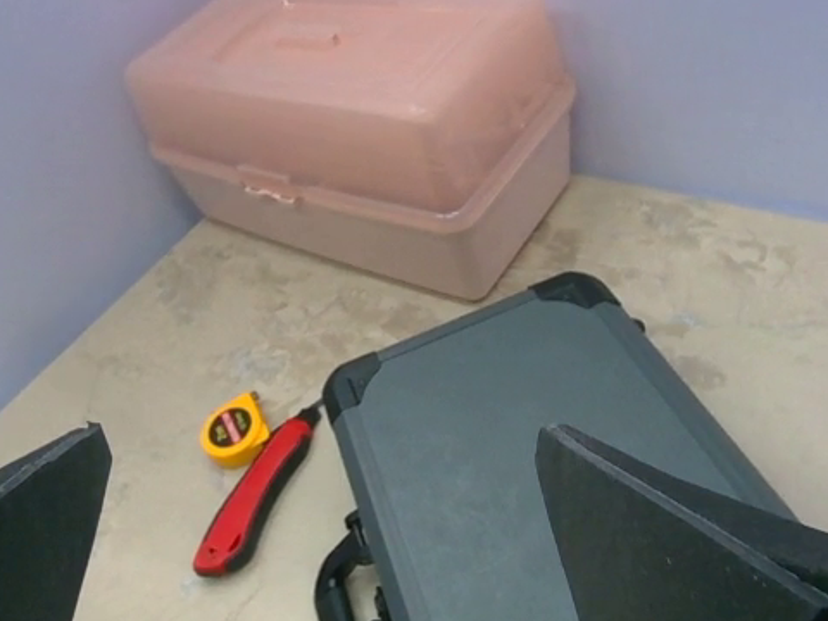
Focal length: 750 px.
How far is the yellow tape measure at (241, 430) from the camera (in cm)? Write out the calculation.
True span ≈ 5.6 cm
Opposite edges: (206, 453), (263, 417)
Apparent span = sqrt((263 - 206)^2 + (453 - 417)^2) = 67 px
Depth = focal length * true span / apparent span = 750 * 5.6 / 67 = 62.7 cm
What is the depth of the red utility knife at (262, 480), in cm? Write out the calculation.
True span ≈ 14.8 cm
Opposite edges: (211, 577), (300, 411)
Apparent span = sqrt((300 - 211)^2 + (577 - 411)^2) = 188 px
Depth = focal length * true span / apparent span = 750 * 14.8 / 188 = 59.0 cm
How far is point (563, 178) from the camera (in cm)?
72.3
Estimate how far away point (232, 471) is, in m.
0.63
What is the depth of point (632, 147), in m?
0.70
